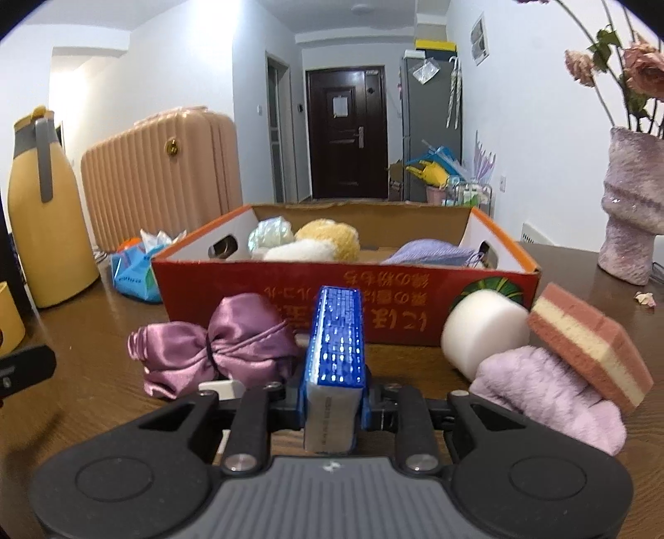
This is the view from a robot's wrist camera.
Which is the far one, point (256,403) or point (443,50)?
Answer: point (443,50)
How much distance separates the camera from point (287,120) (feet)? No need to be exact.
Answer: ~11 ft
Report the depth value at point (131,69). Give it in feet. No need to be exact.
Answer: ~7 ft
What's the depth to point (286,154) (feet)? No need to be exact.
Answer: ~12 ft
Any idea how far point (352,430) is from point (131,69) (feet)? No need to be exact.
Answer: ~13 ft
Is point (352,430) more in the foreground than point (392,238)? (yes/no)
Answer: yes
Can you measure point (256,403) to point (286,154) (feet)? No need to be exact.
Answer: ~13 ft
